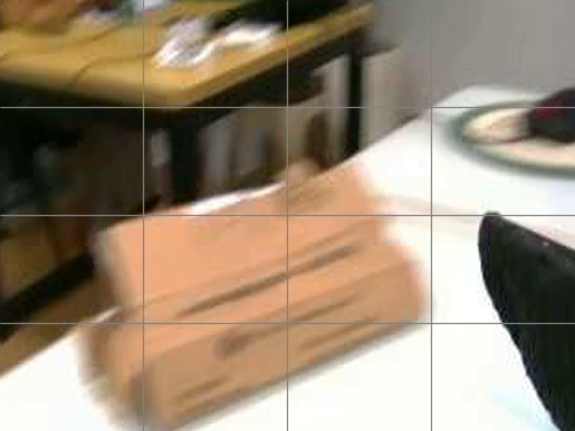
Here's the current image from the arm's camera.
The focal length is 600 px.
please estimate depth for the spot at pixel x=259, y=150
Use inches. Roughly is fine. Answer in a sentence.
The z-distance from the camera to the spot at pixel x=259, y=150 is 96 inches.
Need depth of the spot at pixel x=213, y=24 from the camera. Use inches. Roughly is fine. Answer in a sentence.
The image puts the spot at pixel x=213, y=24 at a depth of 62 inches.
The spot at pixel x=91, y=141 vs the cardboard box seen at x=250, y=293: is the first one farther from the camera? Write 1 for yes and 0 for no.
1
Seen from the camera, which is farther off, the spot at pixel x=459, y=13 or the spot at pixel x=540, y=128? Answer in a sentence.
Of the spot at pixel x=459, y=13 and the spot at pixel x=540, y=128, the one with the larger depth is the spot at pixel x=459, y=13.
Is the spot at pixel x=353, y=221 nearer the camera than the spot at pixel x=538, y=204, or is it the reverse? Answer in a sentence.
In the depth comparison of the spot at pixel x=353, y=221 and the spot at pixel x=538, y=204, the closer one is the spot at pixel x=353, y=221.
